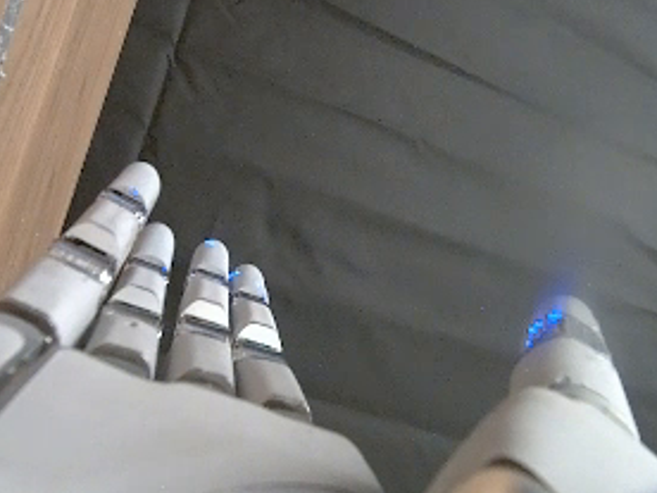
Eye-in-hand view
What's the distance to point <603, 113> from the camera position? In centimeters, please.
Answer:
65.9 cm from the camera.
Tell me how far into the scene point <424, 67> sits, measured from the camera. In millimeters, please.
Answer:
Depth: 604 mm.
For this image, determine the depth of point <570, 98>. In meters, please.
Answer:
Looks like 0.648 m.
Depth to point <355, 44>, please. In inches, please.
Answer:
Roughly 23.0 in from the viewpoint.
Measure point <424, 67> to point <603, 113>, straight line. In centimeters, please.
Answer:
Just about 22.7 cm.
